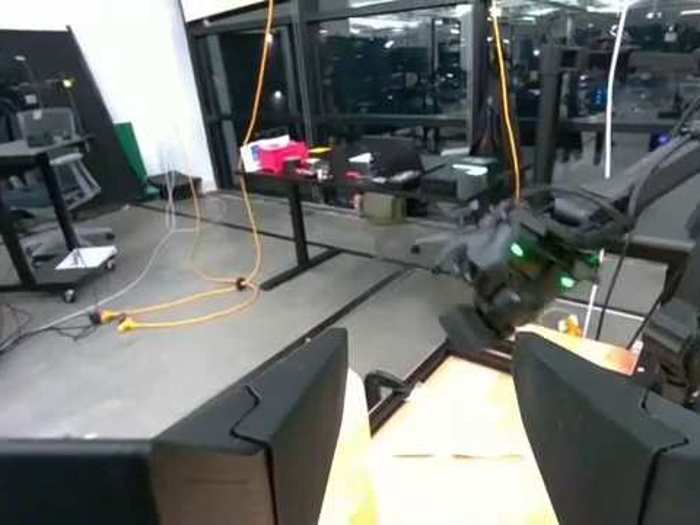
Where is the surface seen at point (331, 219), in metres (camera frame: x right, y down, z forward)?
(-0.160, -0.399, 4.429)

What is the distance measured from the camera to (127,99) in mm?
5316

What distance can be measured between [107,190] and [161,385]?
3592 millimetres

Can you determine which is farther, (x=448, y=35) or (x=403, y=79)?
(x=403, y=79)

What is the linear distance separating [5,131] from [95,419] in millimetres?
2401

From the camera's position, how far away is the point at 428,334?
250.3 cm

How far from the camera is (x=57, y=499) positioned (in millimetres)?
38

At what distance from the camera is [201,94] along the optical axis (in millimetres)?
5449

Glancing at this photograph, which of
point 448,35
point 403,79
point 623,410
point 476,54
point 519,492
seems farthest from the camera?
point 403,79

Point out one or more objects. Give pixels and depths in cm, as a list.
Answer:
- table (433,436): 69.3 cm

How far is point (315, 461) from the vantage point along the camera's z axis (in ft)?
0.261

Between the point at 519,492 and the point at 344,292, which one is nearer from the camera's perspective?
the point at 519,492

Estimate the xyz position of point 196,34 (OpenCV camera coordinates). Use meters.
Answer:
(-1.647, -2.458, 5.214)

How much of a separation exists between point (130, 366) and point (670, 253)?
246.8 cm

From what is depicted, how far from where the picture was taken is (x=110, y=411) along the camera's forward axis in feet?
7.217

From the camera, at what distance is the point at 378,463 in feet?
2.169

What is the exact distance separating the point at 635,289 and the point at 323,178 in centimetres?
187.9

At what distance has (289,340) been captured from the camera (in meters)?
2.613
